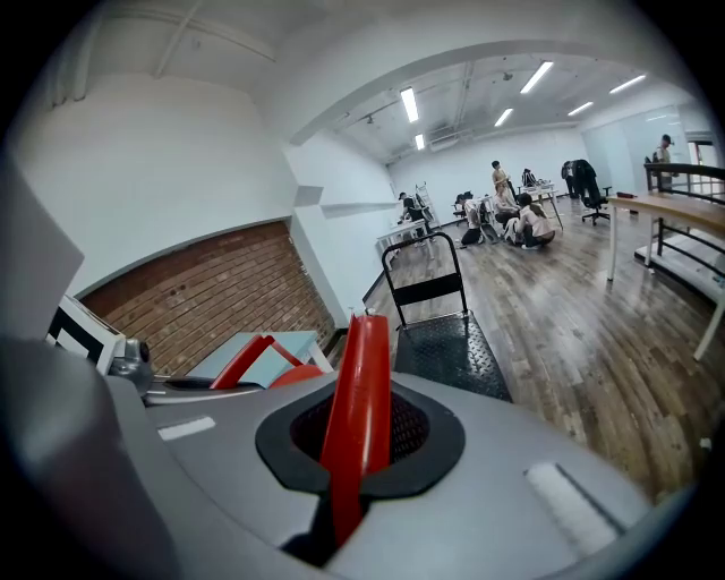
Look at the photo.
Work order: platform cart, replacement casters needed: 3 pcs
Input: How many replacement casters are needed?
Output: 3 pcs
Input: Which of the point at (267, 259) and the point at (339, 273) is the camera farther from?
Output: the point at (339, 273)
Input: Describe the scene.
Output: This is a wide-angle view of a bright indoor workspace with wood-look flooring, pale walls and a section of brick. Several people are gathered around desks and chairs in the background. A gray device with a red part sits in the foreground, with a black platform cart just beyond it.
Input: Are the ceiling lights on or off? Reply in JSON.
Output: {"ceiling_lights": "on"}
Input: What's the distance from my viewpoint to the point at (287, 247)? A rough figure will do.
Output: 5 feet
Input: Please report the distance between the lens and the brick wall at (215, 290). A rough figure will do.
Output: 3 feet
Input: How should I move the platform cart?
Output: Hold the top bar of its upright black handle and push it slowly, keeping clear of the people and furniture.
